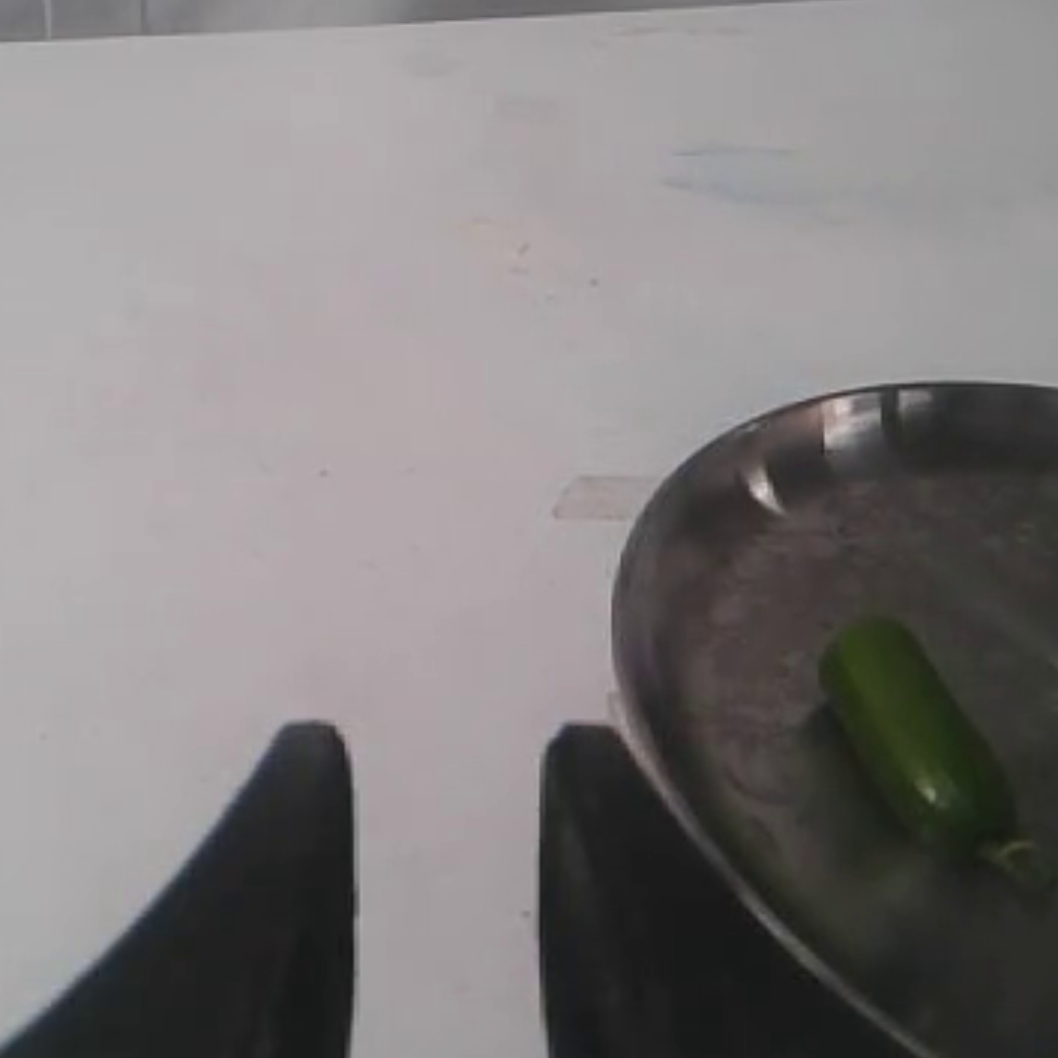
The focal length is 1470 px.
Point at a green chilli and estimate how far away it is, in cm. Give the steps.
Position in the image: (915, 738)
Edges: (839, 635), (1007, 879)
Size in the image = sqrt((1007 - 839)^2 + (879 - 635)^2) = 296 px
Physical size ≈ 6.2 cm
Depth = focal length * physical size / size in the image = 1470 * 6.2 / 296 = 30.8 cm
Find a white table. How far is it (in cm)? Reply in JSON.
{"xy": [19, 385], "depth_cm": 44.9}
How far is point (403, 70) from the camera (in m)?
0.697
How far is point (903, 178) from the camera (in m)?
0.614
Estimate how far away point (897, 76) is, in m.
0.718
